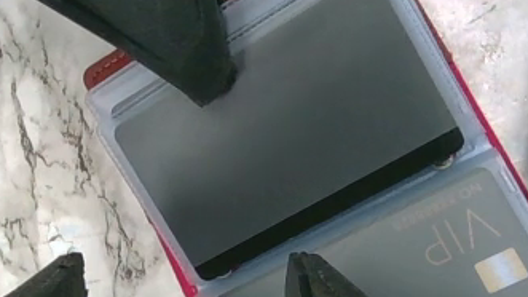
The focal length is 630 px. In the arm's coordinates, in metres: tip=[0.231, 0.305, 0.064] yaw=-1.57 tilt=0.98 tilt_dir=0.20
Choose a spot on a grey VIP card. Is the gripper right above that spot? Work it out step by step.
Grey VIP card: at (450, 262)
Where the gripper would land: (230, 264)
Offset right in the picture ≈ 0.061 m
Offset up in the picture ≈ 0.000 m
Picture right, in the arm's axes = (cos(yaw), sin(yaw)) = (cos(-1.57), sin(-1.57)) = (0.001, -1.000)
Picture up, in the arm's axes = (-sin(yaw), cos(yaw)) = (1.000, 0.001)
Move = offset right × picture right + offset up × picture up = 0.061 × (0.001, -1.000) + 0.000 × (1.000, 0.001) = (0.000, -0.061) m
Goal = tip + move = (0.231, 0.305) + (0.000, -0.061) = (0.231, 0.244) m
Distance to move = √(0.000² + (-0.061)²) = 0.061 m
Lined up (within 0.02 m)? 0.061 ≥ 0.02, so no
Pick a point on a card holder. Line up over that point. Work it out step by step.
Card holder: at (351, 150)
Where the gripper would land: (230, 264)
Offset right in the picture ≈ 0.037 m
Offset up in the picture ≈ 0.031 m
Picture right, in the arm's axes = (cos(yaw), sin(yaw)) = (cos(-1.57), sin(-1.57)) = (0.001, -1.000)
Picture up, in the arm's axes = (-sin(yaw), cos(yaw)) = (1.000, 0.001)
Move = offset right × picture right + offset up × picture up = 0.037 × (0.001, -1.000) + 0.031 × (1.000, 0.001) = (0.031, -0.037) m
Goal = tip + move = (0.231, 0.305) + (0.031, -0.037) = (0.262, 0.268) m
Distance to move = √(0.031² + (-0.037)²) = 0.048 m
Lined up already (within 0.02 m)? 0.048 ≥ 0.02, so no
